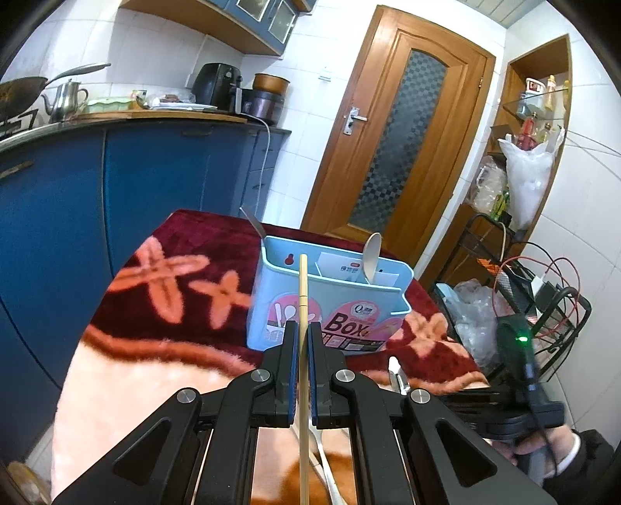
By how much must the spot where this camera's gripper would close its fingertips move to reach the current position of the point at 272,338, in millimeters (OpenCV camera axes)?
(-36, 44, 119)

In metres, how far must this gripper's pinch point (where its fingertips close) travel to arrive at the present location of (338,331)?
0.135

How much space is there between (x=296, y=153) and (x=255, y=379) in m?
1.602

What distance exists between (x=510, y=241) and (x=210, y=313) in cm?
86.3

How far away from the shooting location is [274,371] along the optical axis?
8.4 cm

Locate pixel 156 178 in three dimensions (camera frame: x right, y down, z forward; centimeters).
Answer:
(-46.3, -27.2, 60.4)

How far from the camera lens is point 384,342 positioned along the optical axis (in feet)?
0.983

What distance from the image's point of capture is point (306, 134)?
54.92 inches

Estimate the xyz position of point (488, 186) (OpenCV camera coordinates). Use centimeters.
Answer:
(99.0, -43.0, 96.8)

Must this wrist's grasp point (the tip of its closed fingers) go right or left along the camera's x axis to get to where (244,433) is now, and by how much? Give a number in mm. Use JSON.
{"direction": "left", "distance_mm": 17}

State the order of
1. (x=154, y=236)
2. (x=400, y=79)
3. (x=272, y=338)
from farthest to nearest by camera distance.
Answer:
1. (x=400, y=79)
2. (x=154, y=236)
3. (x=272, y=338)

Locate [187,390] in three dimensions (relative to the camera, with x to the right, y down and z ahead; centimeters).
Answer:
(-4.0, 4.3, 6.7)

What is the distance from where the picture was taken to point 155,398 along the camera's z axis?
0.164 meters

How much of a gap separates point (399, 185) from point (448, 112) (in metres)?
0.612

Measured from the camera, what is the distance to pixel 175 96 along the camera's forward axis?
705 millimetres

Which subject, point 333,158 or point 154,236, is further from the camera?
point 333,158

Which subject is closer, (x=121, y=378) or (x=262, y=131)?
(x=121, y=378)

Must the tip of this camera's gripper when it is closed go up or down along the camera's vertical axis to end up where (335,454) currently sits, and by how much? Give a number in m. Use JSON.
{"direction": "down", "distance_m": 0.142}

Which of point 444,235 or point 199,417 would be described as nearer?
point 199,417

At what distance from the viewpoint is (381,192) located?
1.404 metres

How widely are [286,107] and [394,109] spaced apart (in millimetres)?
691

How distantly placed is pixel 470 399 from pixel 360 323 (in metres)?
0.160

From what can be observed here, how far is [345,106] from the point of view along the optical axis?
1.199 m

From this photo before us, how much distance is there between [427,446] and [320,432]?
0.588 feet

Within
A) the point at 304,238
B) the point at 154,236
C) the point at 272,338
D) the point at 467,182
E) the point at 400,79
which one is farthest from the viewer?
the point at 467,182

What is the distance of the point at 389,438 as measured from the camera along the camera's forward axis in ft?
0.165

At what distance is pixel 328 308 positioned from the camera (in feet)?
0.760
